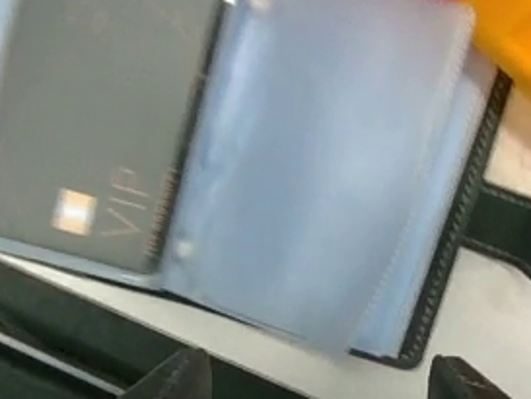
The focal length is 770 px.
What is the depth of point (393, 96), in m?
0.218
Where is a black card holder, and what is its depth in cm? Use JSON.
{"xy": [524, 234], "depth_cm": 23.3}
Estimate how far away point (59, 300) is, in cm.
22.1
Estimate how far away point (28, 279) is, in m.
0.218
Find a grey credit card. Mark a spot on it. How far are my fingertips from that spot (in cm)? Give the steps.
Where the fingertips would meet: at (317, 368), depth ≈ 14.9 cm
Grey credit card: at (113, 30), depth ≈ 20.7 cm
Ahead = object depth − fingertip depth = 20.7 − 14.9 = 5.8 cm
Right of the fingertips ≈ -5.6 cm
Down from the fingertips ≈ -8.4 cm
Straight-line distance = √(ahead² + right² + down²) = √(5.8² + (-5.6)² + (-8.4)²) = 11.6 cm
